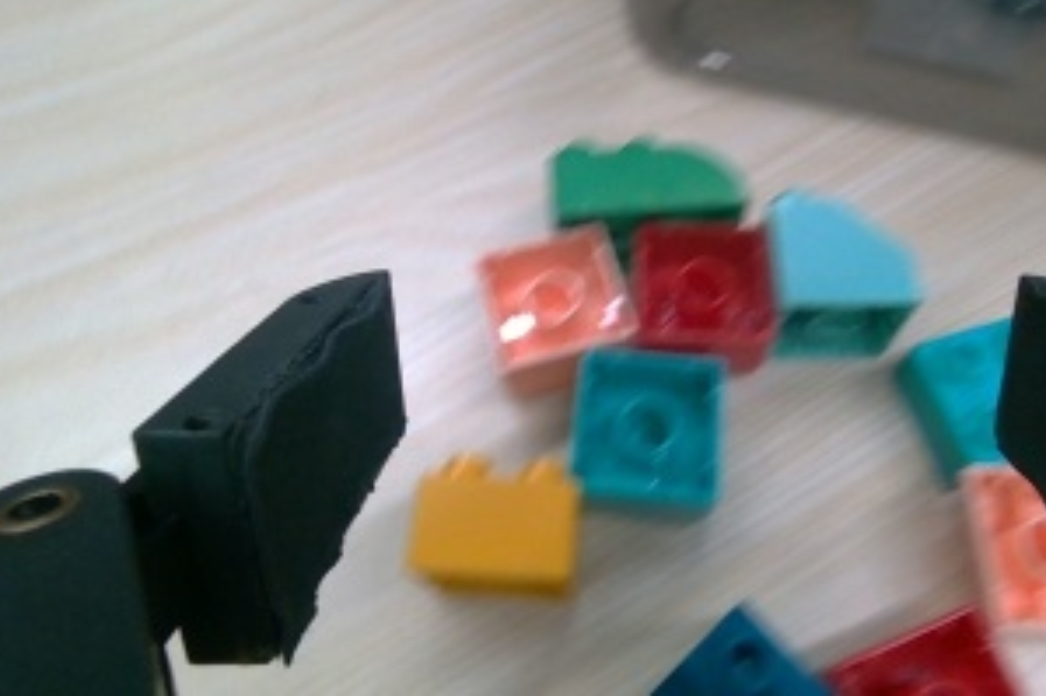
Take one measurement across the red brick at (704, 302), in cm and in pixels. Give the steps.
True span ≈ 3.2 cm
Edge pixels: (704, 225), (704, 351)
Span in the image = 351 - 225 = 126 px
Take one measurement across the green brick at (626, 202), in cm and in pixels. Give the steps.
True span ≈ 4.7 cm
Edge pixels: (550, 207), (746, 196)
Span in the image = √((746 - 550)² + (207 - 196)²) = 196 px
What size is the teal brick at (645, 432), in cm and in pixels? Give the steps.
True span ≈ 3.4 cm
Edge pixels: (643, 511), (648, 354)
Span in the image = √((648 - 643)² + (511 - 354)²) = 157 px
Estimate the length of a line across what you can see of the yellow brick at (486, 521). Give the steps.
True span ≈ 3.4 cm
Edge pixels: (409, 517), (580, 528)
Span in the image = √((580 - 409)² + (528 - 517)²) = 171 px
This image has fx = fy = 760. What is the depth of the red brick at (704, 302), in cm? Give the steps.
Distance from the camera = focal length × true span / span in the image = 760 × 3.2 / 126 = 19.3 cm
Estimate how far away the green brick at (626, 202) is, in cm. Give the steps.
Distance from the camera = focal length × true span / span in the image = 760 × 4.7 / 196 = 18.2 cm
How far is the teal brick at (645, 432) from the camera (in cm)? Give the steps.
Distance from the camera = focal length × true span / span in the image = 760 × 3.4 / 157 = 16.5 cm
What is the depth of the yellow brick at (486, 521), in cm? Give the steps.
Distance from the camera = focal length × true span / span in the image = 760 × 3.4 / 171 = 15.1 cm
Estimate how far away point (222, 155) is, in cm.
22.9
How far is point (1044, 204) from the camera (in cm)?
22.2
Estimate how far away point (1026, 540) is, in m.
0.15
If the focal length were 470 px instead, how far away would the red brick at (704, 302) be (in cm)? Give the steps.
Distance from the camera = focal length × true span / span in the image = 470 × 3.2 / 126 = 11.9 cm
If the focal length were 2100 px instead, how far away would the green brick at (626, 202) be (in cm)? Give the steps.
Distance from the camera = focal length × true span / span in the image = 2100 × 4.7 / 196 = 50.4 cm
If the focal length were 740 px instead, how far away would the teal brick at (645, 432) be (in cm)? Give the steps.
Distance from the camera = focal length × true span / span in the image = 740 × 3.4 / 157 = 16.0 cm
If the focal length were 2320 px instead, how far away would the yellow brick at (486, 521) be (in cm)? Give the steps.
Distance from the camera = focal length × true span / span in the image = 2320 × 3.4 / 171 = 46.1 cm
